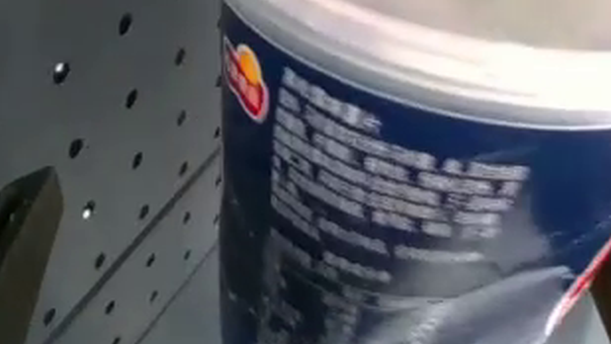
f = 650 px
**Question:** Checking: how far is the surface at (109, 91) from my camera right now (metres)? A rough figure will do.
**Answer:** 0.16

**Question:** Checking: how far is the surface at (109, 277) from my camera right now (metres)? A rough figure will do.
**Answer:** 0.19

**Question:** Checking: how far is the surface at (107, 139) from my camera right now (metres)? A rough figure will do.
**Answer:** 0.16

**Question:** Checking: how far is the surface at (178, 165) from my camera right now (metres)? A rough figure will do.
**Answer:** 0.21

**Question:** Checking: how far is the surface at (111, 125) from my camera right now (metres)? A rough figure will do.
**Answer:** 0.16

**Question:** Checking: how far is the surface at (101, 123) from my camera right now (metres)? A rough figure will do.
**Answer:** 0.16

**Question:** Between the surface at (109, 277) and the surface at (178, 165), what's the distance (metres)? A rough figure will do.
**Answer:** 0.04

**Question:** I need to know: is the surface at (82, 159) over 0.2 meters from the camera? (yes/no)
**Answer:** No

